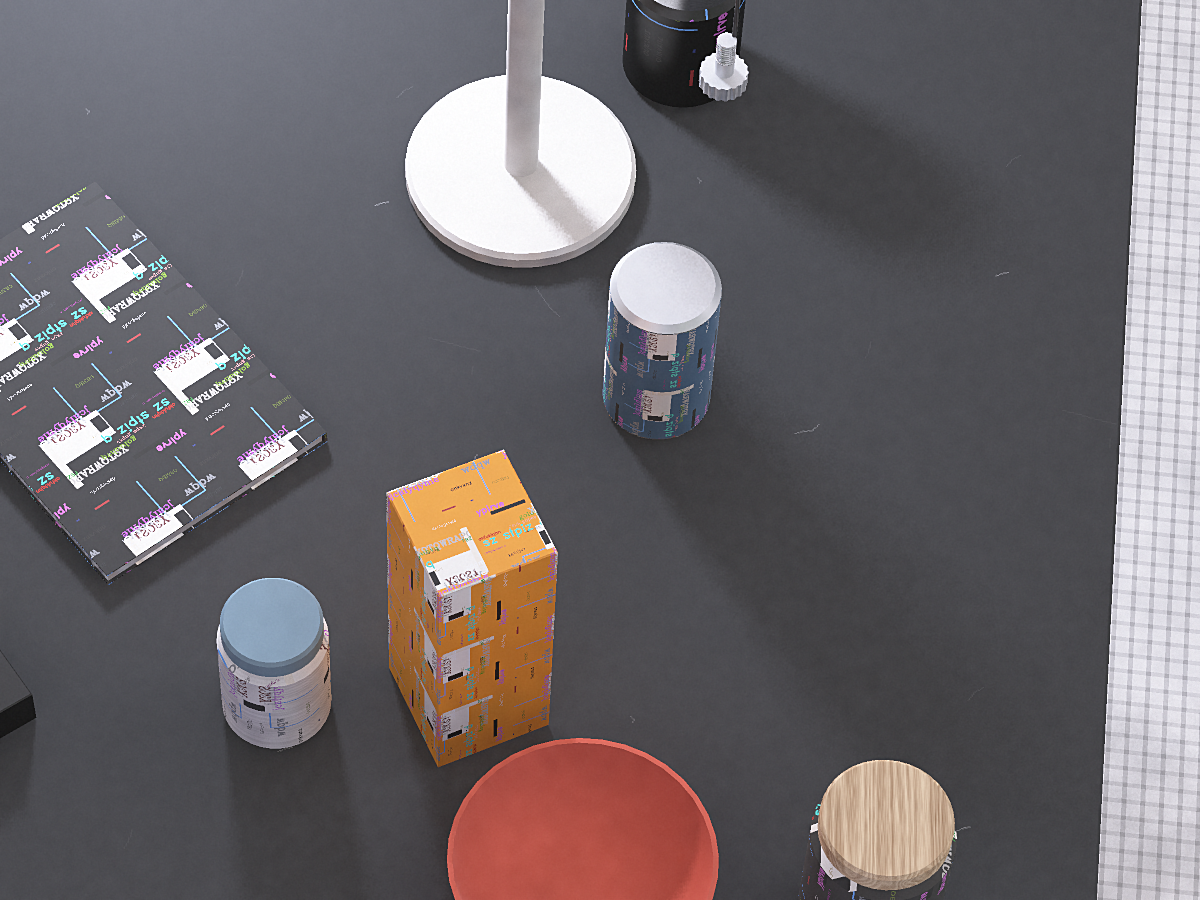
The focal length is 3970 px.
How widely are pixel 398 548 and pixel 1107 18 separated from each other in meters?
0.702

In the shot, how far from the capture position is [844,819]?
2.131m

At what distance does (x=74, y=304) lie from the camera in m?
2.440

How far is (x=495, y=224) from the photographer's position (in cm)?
248.1

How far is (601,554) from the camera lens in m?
2.371

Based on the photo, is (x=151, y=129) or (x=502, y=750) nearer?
(x=502, y=750)

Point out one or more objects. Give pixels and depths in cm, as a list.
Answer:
- book (128,389): 240.8 cm
- jar (880,836): 212.6 cm

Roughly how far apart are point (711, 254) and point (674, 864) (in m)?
0.436

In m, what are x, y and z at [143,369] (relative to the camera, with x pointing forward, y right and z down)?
(2.417, -0.278, -0.049)

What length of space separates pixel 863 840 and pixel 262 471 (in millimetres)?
471

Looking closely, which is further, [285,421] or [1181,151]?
[1181,151]

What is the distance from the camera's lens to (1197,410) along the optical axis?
11.698ft

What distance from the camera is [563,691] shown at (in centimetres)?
232.0

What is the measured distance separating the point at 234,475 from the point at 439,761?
0.228m

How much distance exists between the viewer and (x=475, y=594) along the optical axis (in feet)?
7.024

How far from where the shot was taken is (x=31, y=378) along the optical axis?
241.0cm

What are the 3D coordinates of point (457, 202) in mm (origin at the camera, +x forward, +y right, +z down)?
(2490, -89, -155)

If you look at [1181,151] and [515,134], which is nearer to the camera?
[515,134]
